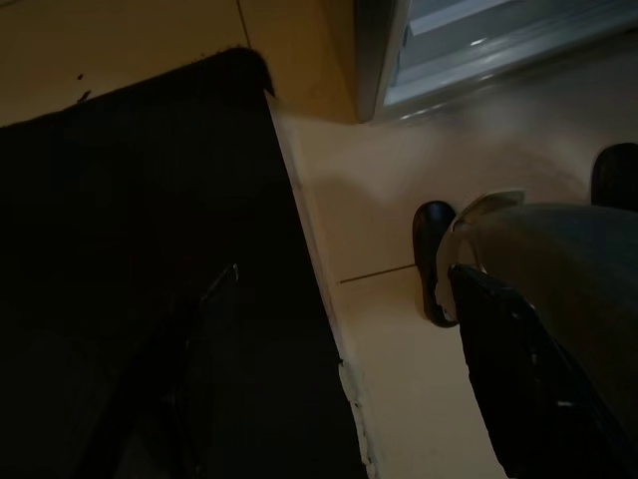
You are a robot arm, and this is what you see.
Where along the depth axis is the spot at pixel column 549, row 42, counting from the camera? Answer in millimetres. About 493mm from the camera.
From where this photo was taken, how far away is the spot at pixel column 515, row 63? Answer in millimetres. I'd say 524mm.
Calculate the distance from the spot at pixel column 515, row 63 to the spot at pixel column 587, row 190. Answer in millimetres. approx 207mm
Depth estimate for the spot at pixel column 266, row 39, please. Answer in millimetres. It's 586mm away.
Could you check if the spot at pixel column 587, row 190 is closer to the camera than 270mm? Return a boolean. false
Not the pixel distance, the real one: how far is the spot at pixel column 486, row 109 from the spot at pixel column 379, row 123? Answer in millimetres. Approximately 148mm.
